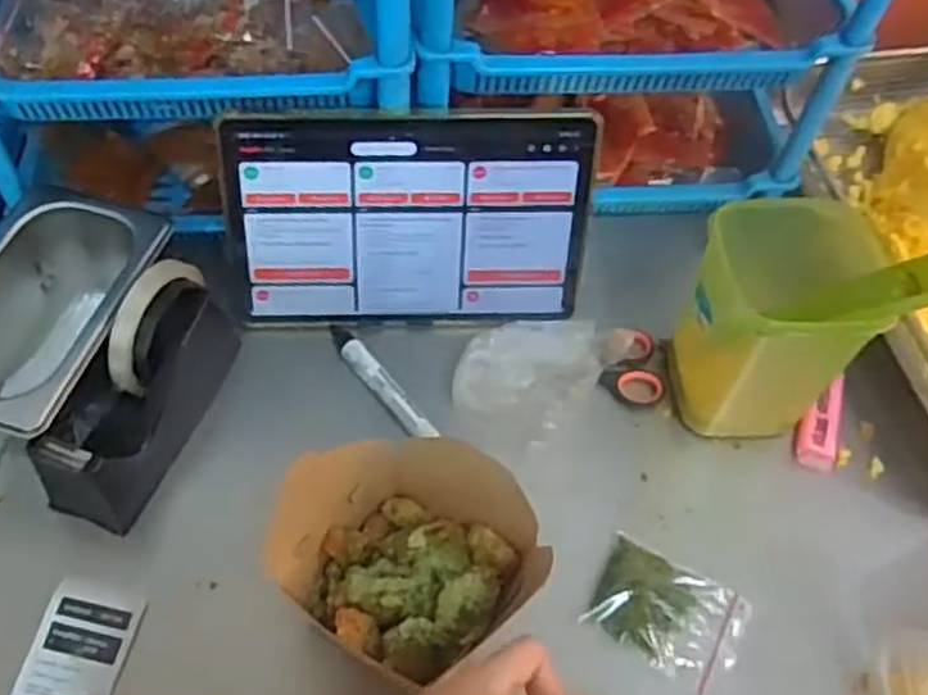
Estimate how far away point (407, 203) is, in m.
0.610
